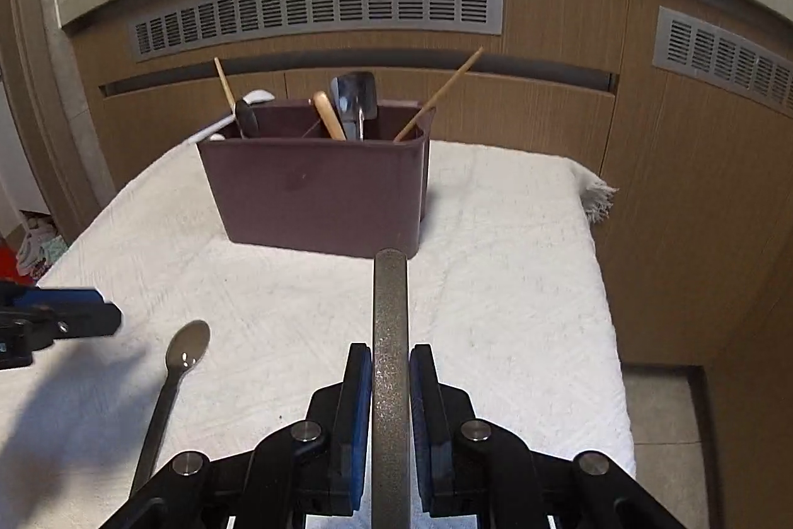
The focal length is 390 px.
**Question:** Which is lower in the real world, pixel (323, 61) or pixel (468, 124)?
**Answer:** pixel (468, 124)

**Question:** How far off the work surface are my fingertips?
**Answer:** 96 mm

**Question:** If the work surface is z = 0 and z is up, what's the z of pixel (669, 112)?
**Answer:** 91 mm

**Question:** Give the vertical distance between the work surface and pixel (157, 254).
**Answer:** 0 mm

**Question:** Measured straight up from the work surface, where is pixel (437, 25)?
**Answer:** 152 mm

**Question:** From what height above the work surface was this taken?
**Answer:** 208 mm

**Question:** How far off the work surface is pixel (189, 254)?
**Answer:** 0 mm

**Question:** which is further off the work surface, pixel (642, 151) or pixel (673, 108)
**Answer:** pixel (673, 108)

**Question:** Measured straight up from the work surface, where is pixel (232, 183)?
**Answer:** 65 mm

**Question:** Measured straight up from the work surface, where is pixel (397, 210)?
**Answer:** 49 mm

